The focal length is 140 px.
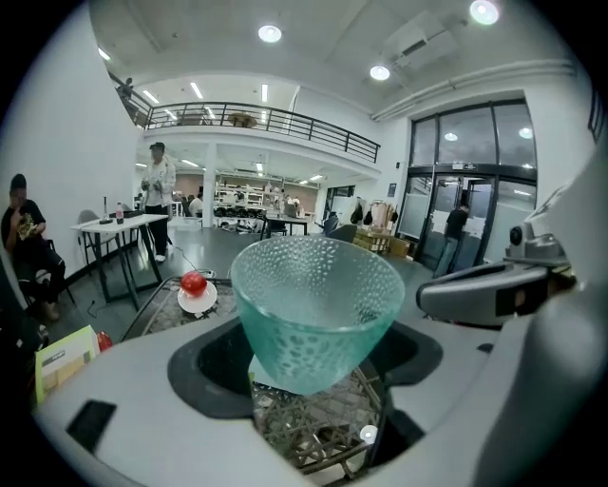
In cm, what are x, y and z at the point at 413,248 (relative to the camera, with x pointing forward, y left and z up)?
(363.2, -315.7, -16.3)

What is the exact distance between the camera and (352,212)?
5.279 m

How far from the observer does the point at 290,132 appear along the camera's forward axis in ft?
11.710

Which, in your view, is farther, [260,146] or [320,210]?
[320,210]

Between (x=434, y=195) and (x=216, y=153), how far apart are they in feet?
19.353

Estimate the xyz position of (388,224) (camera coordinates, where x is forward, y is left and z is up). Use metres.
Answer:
(3.850, -2.402, 0.563)

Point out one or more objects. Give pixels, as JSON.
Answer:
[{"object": "cup", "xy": [315, 309]}]

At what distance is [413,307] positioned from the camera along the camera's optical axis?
161.6cm

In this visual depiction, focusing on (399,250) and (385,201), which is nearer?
(399,250)

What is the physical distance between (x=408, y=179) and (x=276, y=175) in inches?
195.83

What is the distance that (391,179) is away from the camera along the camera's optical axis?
3993mm

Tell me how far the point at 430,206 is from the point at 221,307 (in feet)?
15.199

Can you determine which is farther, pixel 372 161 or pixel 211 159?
pixel 372 161

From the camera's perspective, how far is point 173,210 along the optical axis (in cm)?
364.5

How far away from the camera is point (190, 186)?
14.644ft

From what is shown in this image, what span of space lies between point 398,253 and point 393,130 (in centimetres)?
414.7

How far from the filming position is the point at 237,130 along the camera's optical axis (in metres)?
2.941

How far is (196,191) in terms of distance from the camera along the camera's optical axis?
4.605 metres
